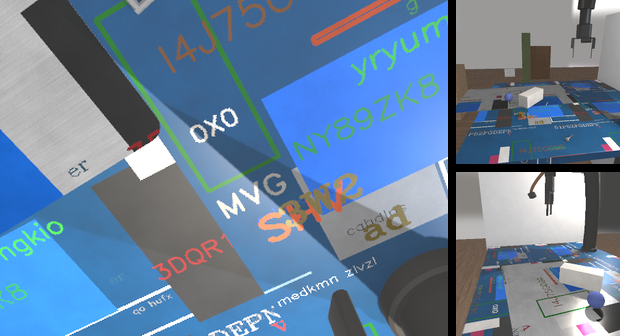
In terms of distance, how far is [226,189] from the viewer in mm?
346

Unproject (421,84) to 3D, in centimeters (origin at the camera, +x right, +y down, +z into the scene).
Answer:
(12.2, -5.2, 32.4)

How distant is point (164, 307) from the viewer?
1.296ft

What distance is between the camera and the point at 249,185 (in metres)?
0.35

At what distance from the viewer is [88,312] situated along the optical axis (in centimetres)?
38.9

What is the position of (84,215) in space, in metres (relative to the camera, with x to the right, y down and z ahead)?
(-0.096, 0.033, 0.342)

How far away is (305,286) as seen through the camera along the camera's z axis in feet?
1.31

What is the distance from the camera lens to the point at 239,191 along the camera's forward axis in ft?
1.14

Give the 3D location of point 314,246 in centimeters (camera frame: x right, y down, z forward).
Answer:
(6.6, 5.8, 38.1)

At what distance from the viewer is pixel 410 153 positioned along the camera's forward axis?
349 millimetres

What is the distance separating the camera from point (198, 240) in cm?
36.5

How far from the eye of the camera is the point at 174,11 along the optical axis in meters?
0.28
